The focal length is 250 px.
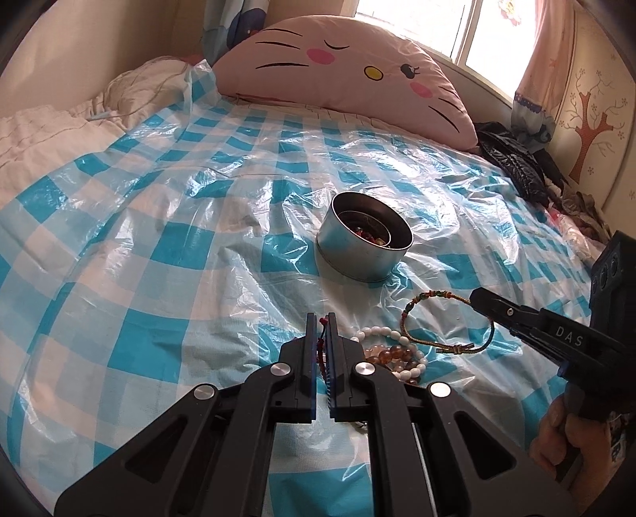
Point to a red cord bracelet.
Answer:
(320, 350)

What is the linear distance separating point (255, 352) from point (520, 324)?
19.0cm

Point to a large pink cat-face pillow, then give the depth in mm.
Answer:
[341,67], 659 mm

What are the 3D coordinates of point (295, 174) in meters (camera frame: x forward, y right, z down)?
(0.372, -0.032, -0.134)

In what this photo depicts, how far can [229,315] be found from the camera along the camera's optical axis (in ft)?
0.569

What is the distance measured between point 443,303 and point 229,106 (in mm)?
763

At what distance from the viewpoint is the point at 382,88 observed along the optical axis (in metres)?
0.697

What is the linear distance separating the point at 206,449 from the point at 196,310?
14.6 centimetres

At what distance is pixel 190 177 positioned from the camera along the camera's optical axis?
289 millimetres

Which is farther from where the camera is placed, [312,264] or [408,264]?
[408,264]

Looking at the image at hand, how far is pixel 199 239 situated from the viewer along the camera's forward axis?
23.1 cm

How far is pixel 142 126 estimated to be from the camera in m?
0.330

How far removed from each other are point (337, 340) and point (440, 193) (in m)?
0.436

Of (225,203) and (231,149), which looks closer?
(225,203)

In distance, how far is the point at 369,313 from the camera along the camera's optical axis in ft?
0.709

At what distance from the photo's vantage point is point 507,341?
8.37 inches

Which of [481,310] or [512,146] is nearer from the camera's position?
[481,310]

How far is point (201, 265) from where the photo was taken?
8.34 inches

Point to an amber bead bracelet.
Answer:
[393, 351]

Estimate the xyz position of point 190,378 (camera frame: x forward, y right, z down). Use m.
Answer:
(0.131, -0.082, 0.078)

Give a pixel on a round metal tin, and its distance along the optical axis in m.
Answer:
(364, 254), 0.230 m

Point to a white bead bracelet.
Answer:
(383, 331)

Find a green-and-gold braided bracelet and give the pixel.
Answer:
(420,297)
